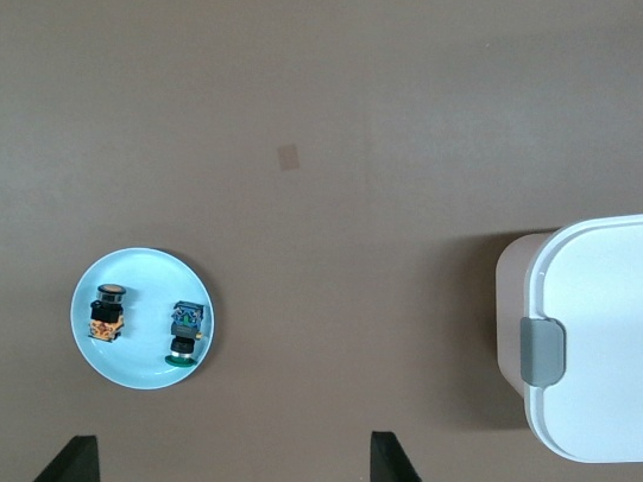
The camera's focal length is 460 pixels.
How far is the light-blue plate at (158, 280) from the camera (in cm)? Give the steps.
True size ≈ 18.6 cm
Opposite edges: (70, 318), (213, 318)
Size in the image = 213 - 70 = 143 px
Distance from the camera = focal length × true size / size in the image = 460 × 18.6 / 143 = 59.8 cm
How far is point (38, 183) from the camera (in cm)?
58.8
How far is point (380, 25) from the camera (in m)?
0.540
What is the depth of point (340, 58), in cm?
54.7
